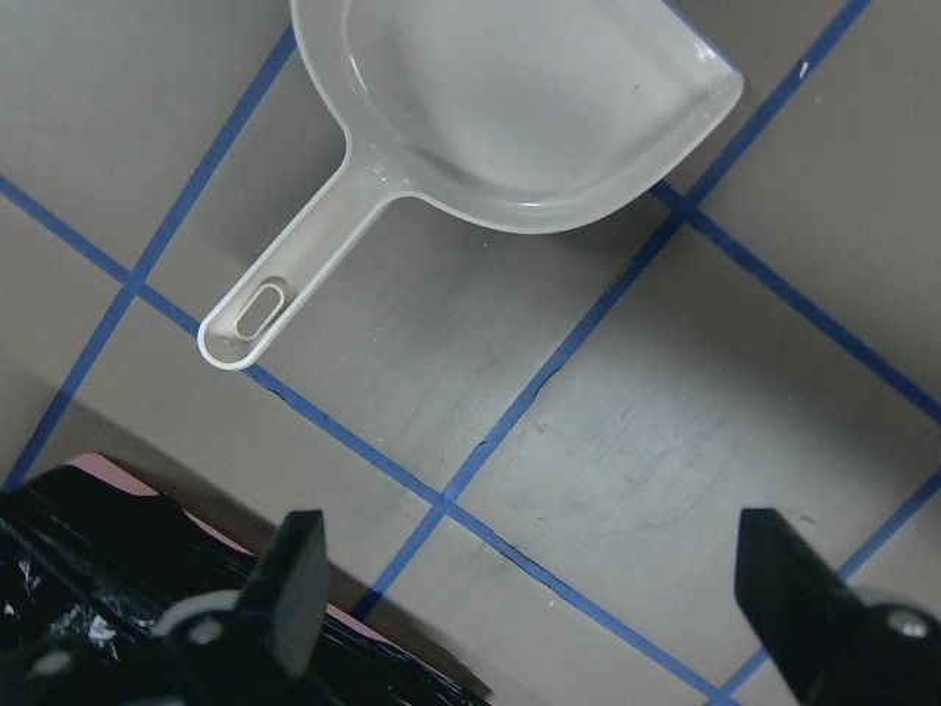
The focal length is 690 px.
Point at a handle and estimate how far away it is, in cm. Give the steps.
Pixel: (243, 324)
Opposite edges: (210, 362), (380, 164)
Apparent size = sqrt((380 - 210)^2 + (362 - 164)^2) = 261 px
Real size: about 12.6 cm
Depth = focal length * real size / apparent size = 690 * 12.6 / 261 = 33.3 cm
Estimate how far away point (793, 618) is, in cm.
11.8
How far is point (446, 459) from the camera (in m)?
0.437
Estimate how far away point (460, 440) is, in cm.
43.4
